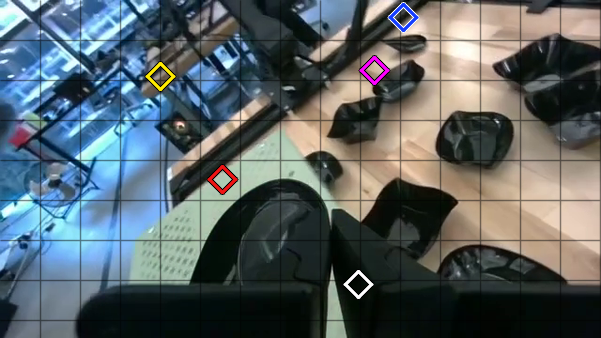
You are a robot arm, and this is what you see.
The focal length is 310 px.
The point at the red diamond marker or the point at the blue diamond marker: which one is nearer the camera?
the point at the red diamond marker
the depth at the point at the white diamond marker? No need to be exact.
0.07 m
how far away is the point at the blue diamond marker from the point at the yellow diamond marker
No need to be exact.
1.50 m
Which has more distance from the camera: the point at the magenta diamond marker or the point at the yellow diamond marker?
the point at the yellow diamond marker
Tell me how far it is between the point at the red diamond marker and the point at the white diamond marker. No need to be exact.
0.31 m
